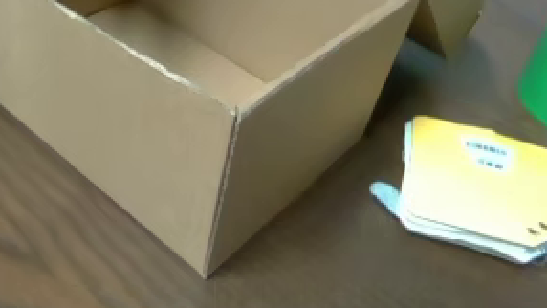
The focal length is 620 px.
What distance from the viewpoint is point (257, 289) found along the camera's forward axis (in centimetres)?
27.7

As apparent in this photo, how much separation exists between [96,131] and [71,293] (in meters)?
0.072

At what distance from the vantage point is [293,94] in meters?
0.241

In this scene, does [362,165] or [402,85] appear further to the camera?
[402,85]

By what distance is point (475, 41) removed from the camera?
46.0 centimetres

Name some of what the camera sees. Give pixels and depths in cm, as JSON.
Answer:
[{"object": "container", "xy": [161, 81], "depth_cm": 22.6}]

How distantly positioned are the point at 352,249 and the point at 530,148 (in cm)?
12.0

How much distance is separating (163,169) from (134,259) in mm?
49

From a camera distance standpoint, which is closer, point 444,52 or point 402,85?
point 444,52

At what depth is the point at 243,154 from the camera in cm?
23.2

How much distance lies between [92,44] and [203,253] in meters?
0.100

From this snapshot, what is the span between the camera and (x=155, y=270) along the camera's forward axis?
275mm

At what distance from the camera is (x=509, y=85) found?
42.6 cm

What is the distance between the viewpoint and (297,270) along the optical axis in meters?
0.289

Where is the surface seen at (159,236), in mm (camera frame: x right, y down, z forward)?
(-53, 38, 285)

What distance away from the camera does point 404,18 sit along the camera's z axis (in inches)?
11.82

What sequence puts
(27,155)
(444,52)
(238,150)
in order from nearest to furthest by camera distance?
1. (238,150)
2. (27,155)
3. (444,52)

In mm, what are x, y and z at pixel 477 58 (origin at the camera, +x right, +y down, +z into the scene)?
(137, -66, 444)
